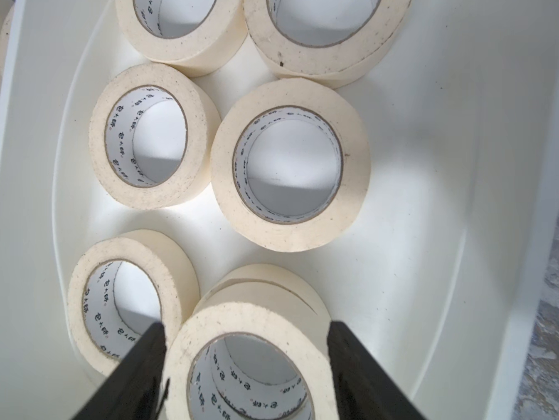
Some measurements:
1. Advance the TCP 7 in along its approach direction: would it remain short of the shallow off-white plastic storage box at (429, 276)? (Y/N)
N.
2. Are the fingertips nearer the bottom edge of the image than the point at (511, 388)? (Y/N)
N.
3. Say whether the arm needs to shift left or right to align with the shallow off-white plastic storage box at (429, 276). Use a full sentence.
The lateral correction needed for the shallow off-white plastic storage box at (429, 276) is to the right.
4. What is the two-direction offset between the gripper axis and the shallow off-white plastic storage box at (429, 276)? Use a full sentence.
To line the gripper up with the shallow off-white plastic storage box at (429, 276) in its own frame, it should move 5.1 in to the right and 2.4 in down.
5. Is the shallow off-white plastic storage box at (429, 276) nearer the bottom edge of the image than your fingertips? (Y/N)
N.
